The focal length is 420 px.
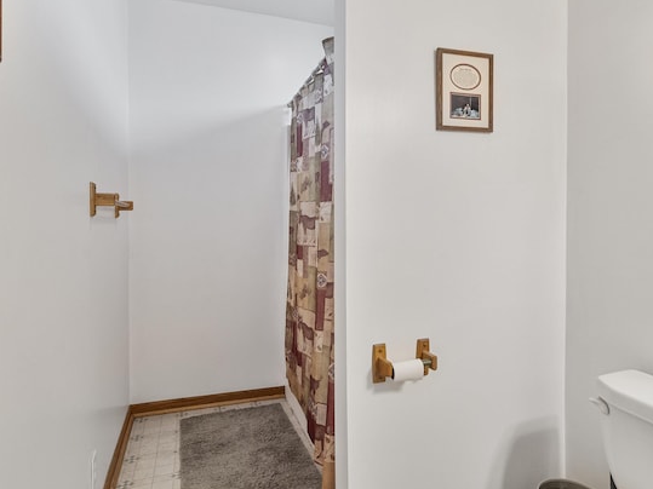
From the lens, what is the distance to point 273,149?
10.1 ft

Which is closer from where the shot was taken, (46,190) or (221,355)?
(46,190)

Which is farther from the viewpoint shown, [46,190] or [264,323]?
[264,323]

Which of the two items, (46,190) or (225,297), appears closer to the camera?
(46,190)

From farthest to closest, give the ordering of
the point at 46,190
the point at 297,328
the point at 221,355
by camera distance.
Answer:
the point at 221,355 > the point at 297,328 > the point at 46,190

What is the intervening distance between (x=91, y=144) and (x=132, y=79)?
4.13 feet

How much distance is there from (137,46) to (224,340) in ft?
6.70

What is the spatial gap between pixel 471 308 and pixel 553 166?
57cm

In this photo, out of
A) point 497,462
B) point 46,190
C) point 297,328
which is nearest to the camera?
point 46,190

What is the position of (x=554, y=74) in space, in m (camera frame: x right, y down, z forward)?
(0.79, -0.59, 1.41)

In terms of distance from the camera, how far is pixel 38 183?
3.64 feet

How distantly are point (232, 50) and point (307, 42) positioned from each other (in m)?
0.56

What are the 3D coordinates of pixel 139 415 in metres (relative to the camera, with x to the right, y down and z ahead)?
(-1.22, 1.13, 2.80)

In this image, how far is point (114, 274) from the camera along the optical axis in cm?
226

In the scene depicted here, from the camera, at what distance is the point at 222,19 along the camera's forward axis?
2.92 m

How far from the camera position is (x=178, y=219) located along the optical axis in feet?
9.49

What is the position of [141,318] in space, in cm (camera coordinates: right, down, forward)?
(-123, 50, 283)

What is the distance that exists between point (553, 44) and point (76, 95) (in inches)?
66.5

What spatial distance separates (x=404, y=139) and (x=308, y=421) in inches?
65.5

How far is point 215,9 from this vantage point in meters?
2.90

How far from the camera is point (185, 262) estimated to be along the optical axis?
9.55ft

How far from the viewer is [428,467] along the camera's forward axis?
1322 millimetres

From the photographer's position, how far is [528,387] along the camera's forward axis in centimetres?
143
